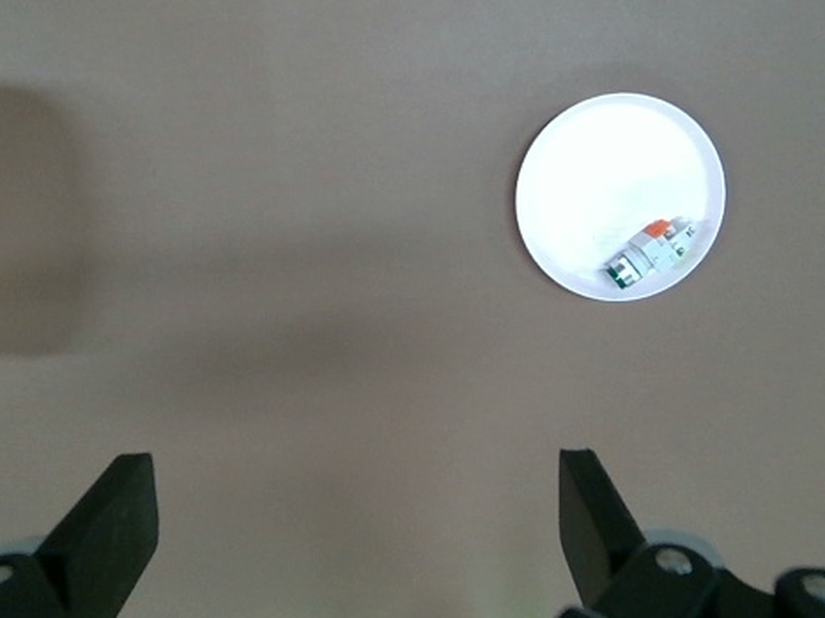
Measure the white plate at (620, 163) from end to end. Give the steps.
True span ≈ 18.4 cm
Edge pixels: (517, 197), (724, 197)
Span in pixels = 724 − 517 = 207 px
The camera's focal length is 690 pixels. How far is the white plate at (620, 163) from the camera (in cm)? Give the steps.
Distance = focal length × true span / span in pixels = 690 × 18.4 / 207 = 61.3 cm
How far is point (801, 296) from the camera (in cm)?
63.1
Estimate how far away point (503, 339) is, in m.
0.64
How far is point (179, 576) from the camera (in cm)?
67.8
